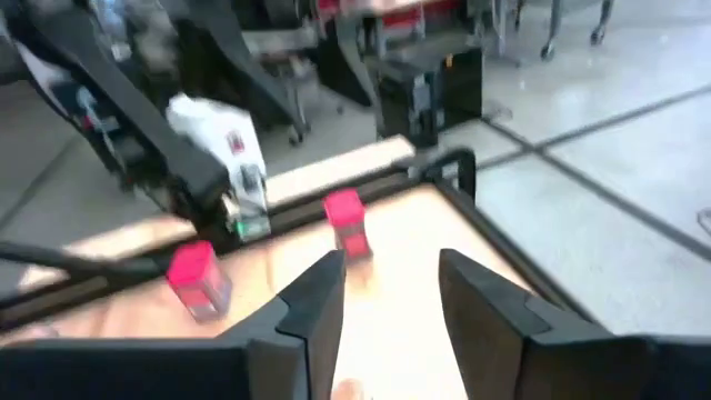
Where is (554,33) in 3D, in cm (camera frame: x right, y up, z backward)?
(190.7, 159.8, -340.6)

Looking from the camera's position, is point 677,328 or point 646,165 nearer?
point 677,328

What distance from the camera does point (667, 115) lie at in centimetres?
220.2

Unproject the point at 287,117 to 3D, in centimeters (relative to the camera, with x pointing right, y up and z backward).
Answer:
(-4.0, 4.8, -20.7)

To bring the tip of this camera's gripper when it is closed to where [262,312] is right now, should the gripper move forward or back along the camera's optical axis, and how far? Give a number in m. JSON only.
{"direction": "back", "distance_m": 0.043}

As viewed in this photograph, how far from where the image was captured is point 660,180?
68.71 inches

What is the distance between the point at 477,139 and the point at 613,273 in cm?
124.6

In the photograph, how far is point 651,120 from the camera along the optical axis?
218.9cm

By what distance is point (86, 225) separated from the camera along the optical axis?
2.312m

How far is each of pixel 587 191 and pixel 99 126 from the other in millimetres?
2837

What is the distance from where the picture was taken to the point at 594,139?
2.143 metres

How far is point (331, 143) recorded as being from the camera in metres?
2.637

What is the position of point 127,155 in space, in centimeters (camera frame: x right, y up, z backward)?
(-152.4, 30.1, -236.0)

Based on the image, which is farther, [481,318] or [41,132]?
[41,132]

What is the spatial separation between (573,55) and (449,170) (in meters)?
3.507

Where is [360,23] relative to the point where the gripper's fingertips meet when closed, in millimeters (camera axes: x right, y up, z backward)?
(-7, 158, -173)

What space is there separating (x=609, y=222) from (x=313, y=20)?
178.5cm

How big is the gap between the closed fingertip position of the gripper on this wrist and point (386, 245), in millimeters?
420

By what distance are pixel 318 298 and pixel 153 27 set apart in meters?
0.199

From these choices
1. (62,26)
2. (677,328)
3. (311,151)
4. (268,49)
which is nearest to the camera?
(268,49)

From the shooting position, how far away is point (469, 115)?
2.521m

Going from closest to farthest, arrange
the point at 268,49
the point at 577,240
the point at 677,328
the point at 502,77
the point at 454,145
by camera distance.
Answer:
the point at 268,49, the point at 677,328, the point at 577,240, the point at 454,145, the point at 502,77

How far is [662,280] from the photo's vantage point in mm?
1317

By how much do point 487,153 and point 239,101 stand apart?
2.208 m

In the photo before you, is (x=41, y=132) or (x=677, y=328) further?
(x=41, y=132)

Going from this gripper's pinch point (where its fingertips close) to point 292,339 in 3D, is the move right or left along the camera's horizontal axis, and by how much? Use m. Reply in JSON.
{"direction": "left", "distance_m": 0.021}

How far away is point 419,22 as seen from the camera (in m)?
4.098
